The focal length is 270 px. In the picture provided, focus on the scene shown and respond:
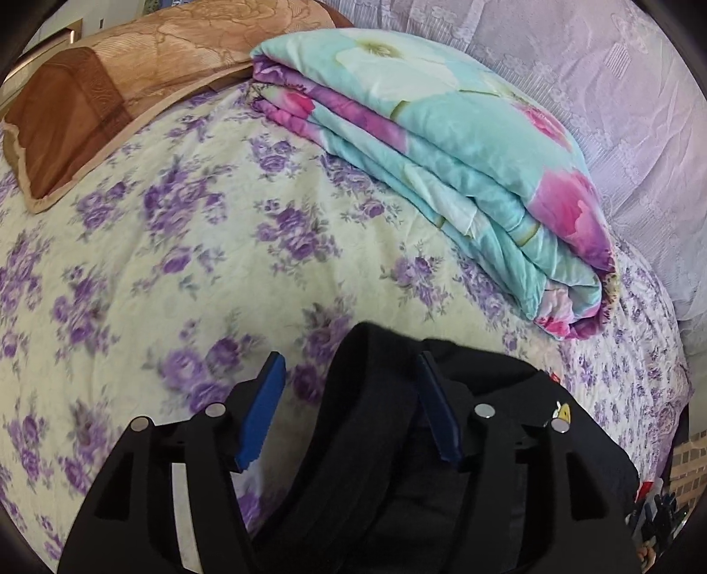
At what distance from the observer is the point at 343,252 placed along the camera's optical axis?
0.175 metres

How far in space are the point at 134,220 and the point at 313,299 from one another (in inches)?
5.05

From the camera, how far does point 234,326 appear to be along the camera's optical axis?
13.1 cm

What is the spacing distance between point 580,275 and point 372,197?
195 millimetres

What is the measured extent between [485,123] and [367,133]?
0.104m

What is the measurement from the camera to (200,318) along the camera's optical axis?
0.411 ft

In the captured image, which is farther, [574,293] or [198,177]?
[574,293]

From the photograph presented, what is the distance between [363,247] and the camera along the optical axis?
183 mm

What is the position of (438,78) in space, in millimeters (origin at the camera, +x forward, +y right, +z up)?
(199, 88, 210)

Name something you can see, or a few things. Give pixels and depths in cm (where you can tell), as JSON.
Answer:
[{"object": "black pants", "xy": [380, 420]}, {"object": "brown pillow", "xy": [89, 111]}, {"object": "purple-flowered bedsheet", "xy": [186, 265], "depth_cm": 13.0}, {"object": "small yellow badge", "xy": [562, 413]}]

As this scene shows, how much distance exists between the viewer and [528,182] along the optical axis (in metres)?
0.165

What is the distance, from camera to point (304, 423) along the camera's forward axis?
123mm

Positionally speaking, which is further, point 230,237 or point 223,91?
point 223,91

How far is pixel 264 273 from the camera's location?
0.151 metres

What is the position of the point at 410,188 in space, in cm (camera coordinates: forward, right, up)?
(21.3, 5.1, 8.5)

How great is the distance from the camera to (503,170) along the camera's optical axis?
0.171 m

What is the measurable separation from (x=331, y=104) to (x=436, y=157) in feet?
0.338

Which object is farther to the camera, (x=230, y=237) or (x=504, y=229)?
(x=504, y=229)
